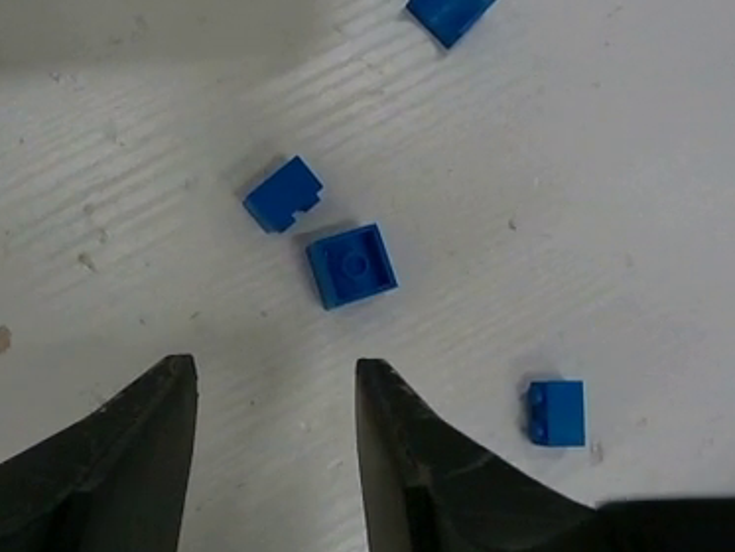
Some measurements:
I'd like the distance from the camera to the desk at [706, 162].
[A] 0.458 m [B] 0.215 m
B
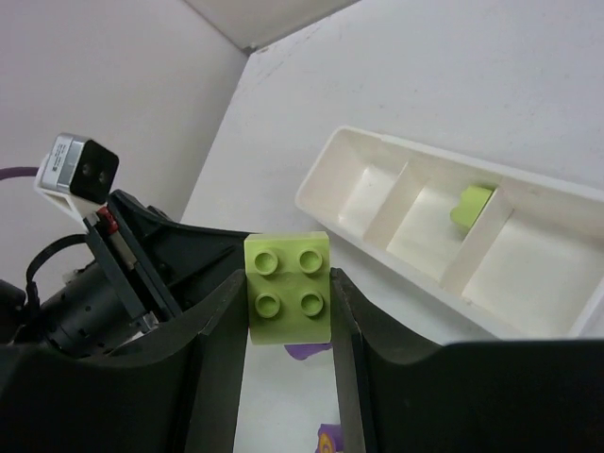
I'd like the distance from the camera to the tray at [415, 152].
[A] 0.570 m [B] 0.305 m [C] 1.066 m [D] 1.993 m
B
